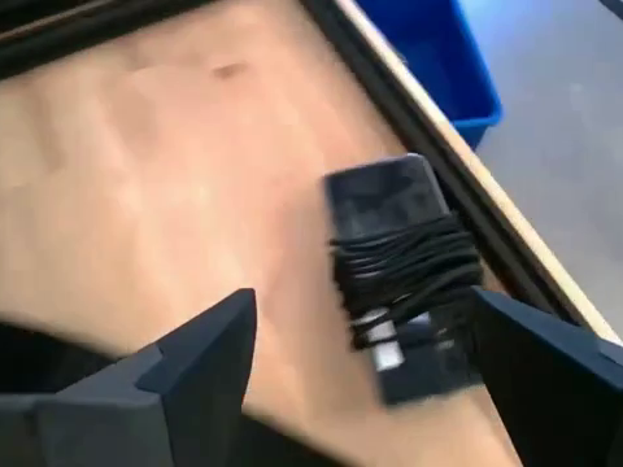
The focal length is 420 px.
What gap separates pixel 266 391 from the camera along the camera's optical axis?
9.82 inches

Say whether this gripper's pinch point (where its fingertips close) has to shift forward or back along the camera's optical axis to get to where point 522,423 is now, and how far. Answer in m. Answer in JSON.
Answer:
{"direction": "back", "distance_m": 0.028}

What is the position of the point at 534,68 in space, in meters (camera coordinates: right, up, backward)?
(0.791, 0.587, -1.457)

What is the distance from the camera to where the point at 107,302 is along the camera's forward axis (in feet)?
0.901

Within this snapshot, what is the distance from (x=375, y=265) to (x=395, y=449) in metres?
0.105

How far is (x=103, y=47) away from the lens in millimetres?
365

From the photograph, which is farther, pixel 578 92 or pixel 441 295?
pixel 578 92

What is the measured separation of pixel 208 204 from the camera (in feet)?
0.986

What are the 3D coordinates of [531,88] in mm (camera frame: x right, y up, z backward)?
(761, 500, -1421)

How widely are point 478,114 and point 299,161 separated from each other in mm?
915

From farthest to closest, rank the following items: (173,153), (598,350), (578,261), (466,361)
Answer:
1. (578,261)
2. (173,153)
3. (466,361)
4. (598,350)

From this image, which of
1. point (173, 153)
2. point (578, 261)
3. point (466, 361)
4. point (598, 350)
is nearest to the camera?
point (598, 350)

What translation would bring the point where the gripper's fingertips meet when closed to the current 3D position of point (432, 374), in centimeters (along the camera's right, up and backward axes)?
(5.2, -5.8, -11.9)

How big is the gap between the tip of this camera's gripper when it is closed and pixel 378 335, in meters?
0.139

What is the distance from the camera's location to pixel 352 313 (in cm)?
25.2

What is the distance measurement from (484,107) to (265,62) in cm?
86.9

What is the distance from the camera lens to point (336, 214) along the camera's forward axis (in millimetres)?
275

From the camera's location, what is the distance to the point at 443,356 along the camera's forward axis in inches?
9.07

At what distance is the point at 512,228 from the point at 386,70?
0.508 feet

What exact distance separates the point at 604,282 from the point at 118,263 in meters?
1.296

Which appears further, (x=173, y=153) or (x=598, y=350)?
(x=173, y=153)

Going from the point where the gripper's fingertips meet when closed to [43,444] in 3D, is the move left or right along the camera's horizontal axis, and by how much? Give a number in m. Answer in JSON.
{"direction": "left", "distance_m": 0.038}

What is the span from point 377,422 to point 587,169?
1379mm

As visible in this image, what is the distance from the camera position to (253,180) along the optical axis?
1.008ft

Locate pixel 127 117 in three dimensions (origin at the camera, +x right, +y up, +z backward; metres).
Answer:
(-0.144, 0.091, -0.335)

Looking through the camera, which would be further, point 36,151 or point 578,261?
point 578,261

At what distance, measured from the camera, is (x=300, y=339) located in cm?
26.1
